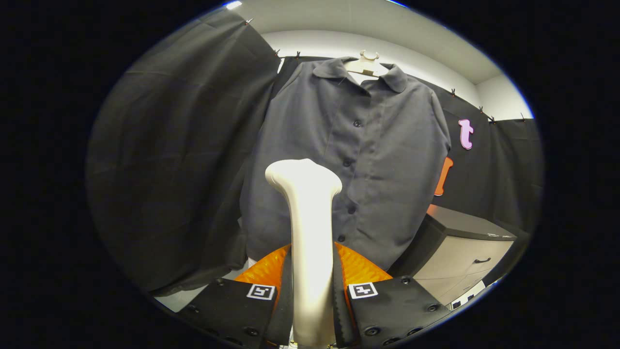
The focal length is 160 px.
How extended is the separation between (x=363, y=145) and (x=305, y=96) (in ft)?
0.645

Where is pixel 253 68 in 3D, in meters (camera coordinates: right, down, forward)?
(-0.441, -0.936, 0.797)

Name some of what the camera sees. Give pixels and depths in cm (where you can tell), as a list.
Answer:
- white hanger (368, 63)
- grey cabinet (465, 247)
- dark grey shirt (368, 160): 31.2 cm
- garment steamer (310, 232): 11.5 cm

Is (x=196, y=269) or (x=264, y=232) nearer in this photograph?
(x=264, y=232)

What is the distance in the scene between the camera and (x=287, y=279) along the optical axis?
80mm

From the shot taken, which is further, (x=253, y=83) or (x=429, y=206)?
(x=253, y=83)

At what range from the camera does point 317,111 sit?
13.11 inches

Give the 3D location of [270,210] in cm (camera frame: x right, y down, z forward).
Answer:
(-9.6, 7.2, 32.8)

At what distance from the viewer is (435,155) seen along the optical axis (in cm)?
27.1

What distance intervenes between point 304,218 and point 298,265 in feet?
0.139

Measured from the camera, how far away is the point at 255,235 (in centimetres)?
32.4

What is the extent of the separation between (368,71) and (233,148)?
0.875 metres

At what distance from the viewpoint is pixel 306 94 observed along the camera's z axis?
0.333 metres

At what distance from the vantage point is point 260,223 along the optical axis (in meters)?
0.325

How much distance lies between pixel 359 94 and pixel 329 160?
0.655ft

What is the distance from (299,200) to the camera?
13.3cm

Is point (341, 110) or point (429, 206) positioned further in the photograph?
point (429, 206)

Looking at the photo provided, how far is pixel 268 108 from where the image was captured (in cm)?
31.5
